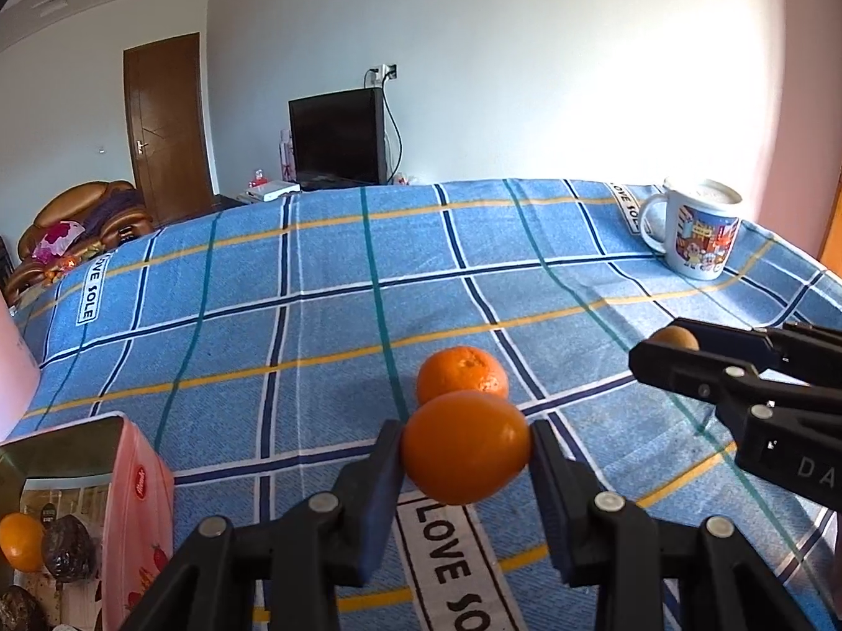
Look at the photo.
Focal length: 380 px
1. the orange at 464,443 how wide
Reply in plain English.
The orange at 464,443 has a width of 1.4 inches.
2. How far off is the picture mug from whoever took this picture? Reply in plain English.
The picture puts the picture mug at a depth of 12.1 inches.
